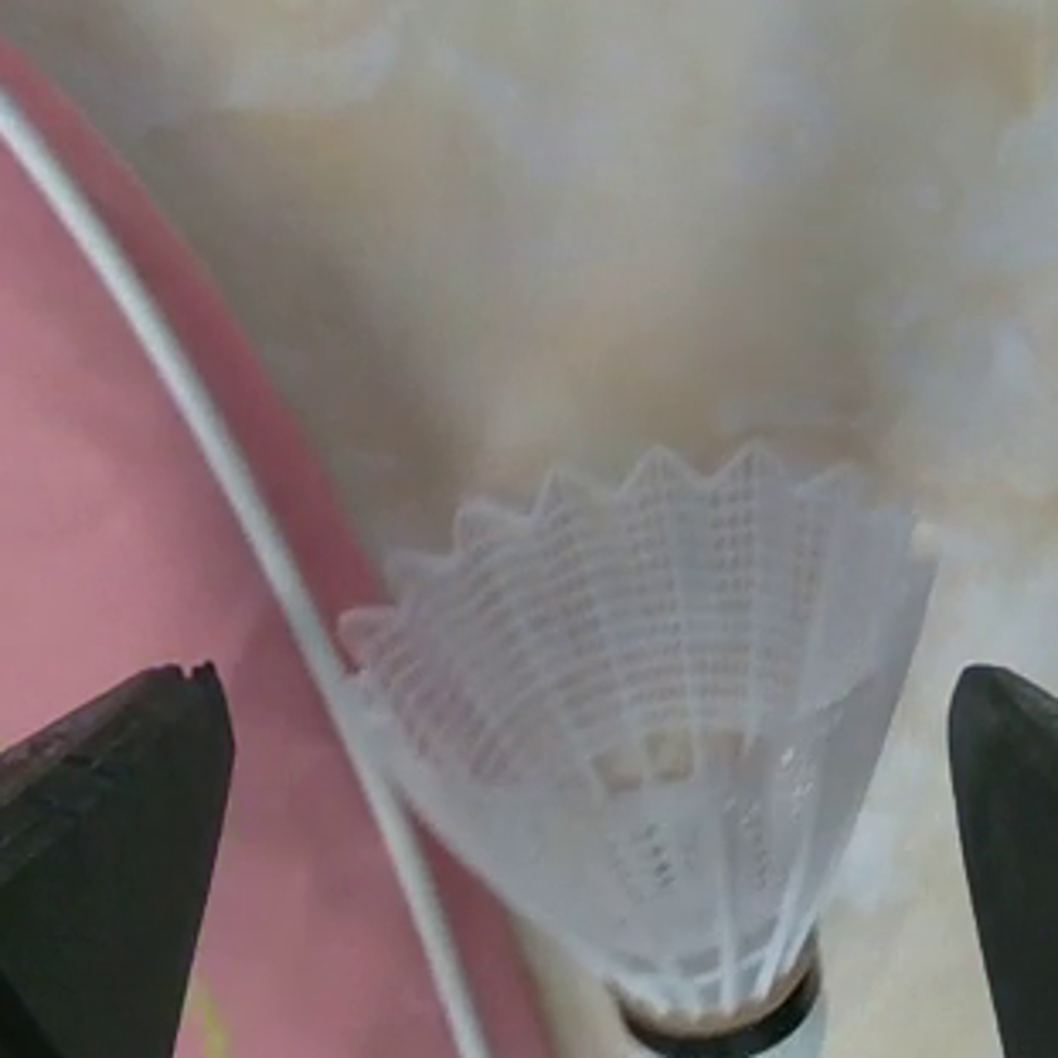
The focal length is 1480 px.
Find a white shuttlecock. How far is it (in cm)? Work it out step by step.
Pixel: (637, 661)
Edges: (357, 689), (856, 810)
Apparent size = sqrt((856 - 357)**2 + (810 - 689)**2) = 513 px
Real size ~ 5.8 cm
Depth = focal length * real size / apparent size = 1480 * 5.8 / 513 = 16.7 cm
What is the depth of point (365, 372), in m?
0.18
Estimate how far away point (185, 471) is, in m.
0.15
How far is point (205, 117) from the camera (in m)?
0.17
